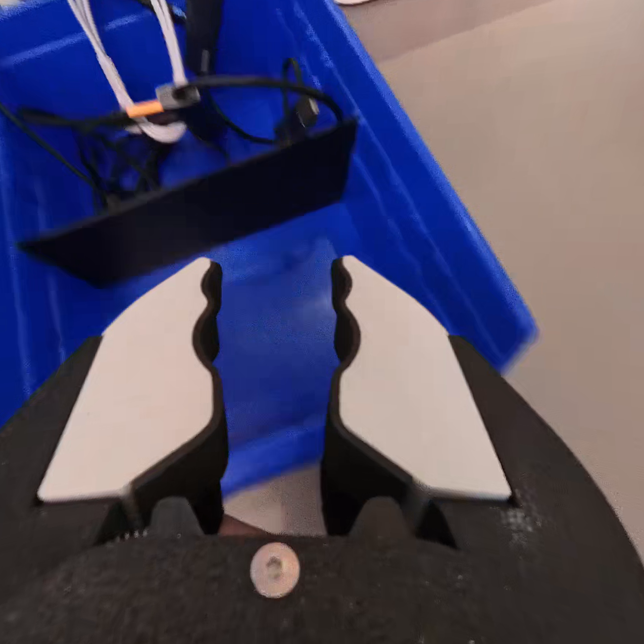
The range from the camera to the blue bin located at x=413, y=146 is 0.178 m.
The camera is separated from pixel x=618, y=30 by 0.323 m.
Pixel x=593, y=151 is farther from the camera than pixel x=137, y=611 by 0.246 m.
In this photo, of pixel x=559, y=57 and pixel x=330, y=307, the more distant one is pixel x=559, y=57.
